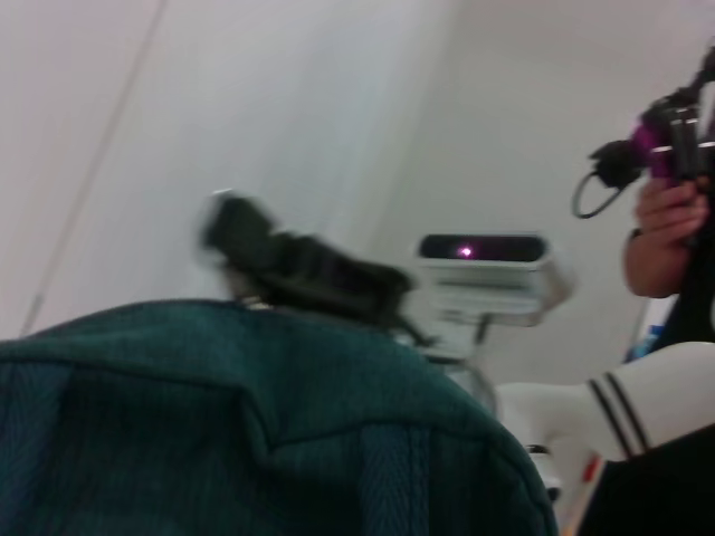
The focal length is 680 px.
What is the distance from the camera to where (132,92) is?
61.3 centimetres

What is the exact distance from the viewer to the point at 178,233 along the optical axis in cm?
77.8

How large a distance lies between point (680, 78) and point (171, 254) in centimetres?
126.4

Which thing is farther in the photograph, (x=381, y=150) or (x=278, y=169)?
(x=381, y=150)

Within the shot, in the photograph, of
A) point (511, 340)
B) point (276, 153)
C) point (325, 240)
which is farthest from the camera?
point (511, 340)

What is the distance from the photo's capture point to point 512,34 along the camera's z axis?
1.565 metres

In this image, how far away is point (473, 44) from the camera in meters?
1.570

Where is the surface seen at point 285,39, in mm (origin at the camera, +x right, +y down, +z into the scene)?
(-80, -284, 837)

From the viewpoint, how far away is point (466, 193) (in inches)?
60.81

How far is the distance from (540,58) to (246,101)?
0.968 m

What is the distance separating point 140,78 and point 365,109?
0.645 metres

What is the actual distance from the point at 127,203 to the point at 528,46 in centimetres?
117.1

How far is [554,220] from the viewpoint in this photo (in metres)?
1.526

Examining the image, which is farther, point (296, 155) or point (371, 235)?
point (371, 235)

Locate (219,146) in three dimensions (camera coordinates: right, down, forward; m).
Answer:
(-0.152, -0.145, 0.790)

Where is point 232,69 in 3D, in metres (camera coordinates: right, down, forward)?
(-0.130, -0.223, 0.754)

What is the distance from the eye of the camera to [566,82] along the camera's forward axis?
1.539 m

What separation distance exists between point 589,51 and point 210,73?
1110 millimetres

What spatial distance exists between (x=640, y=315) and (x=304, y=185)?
86.0 centimetres

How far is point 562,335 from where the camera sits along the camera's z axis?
1.505 meters

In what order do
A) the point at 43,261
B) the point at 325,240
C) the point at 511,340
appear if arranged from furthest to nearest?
the point at 511,340, the point at 325,240, the point at 43,261

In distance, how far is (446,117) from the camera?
1.562m

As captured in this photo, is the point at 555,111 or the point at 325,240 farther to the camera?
the point at 555,111
